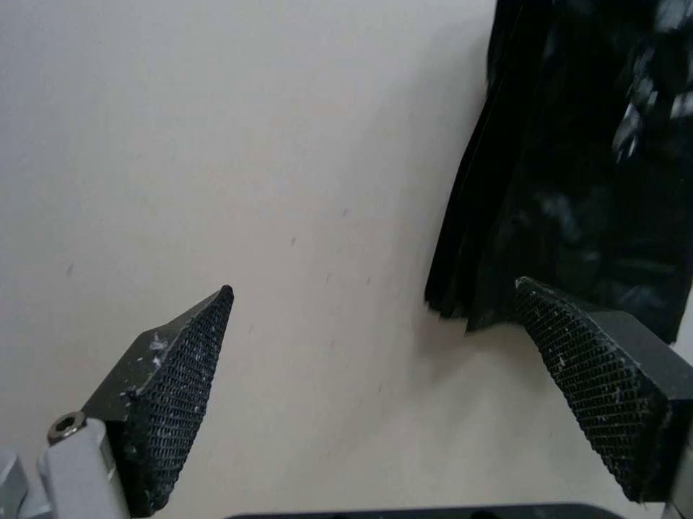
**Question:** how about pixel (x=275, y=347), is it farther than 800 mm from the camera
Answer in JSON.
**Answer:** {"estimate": false}

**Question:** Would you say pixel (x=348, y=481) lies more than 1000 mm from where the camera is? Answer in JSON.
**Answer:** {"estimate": false}

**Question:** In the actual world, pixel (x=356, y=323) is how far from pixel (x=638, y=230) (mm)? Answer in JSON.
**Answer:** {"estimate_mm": 284}

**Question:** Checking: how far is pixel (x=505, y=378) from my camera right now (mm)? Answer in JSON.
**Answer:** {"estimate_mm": 439}

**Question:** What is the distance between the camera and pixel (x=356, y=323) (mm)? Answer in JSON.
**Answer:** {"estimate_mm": 405}

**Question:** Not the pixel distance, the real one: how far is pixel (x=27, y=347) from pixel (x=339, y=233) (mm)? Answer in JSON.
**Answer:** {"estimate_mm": 359}

